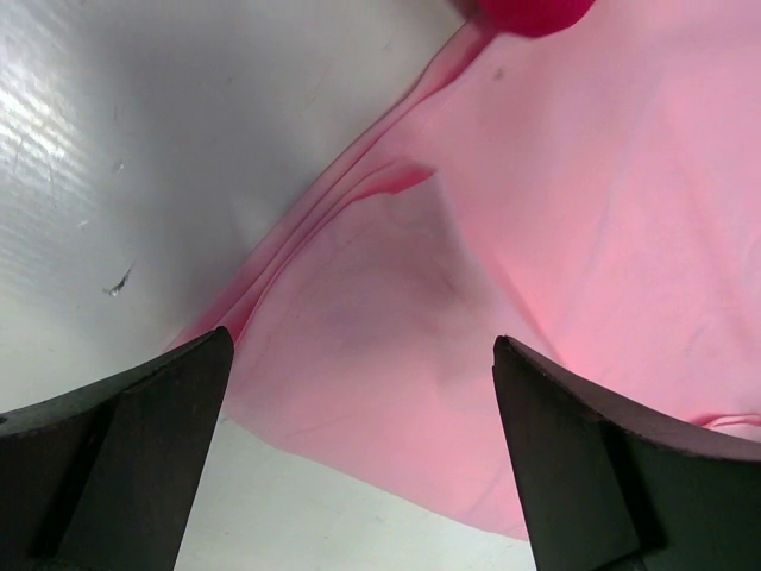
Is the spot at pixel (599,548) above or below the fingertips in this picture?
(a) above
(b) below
(b)
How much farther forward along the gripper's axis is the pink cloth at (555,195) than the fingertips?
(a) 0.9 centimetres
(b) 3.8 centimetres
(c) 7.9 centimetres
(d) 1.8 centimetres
(c)
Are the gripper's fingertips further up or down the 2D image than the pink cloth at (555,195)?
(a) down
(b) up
(a)
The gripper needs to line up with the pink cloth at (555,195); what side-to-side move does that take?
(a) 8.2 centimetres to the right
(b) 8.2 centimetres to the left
(a)
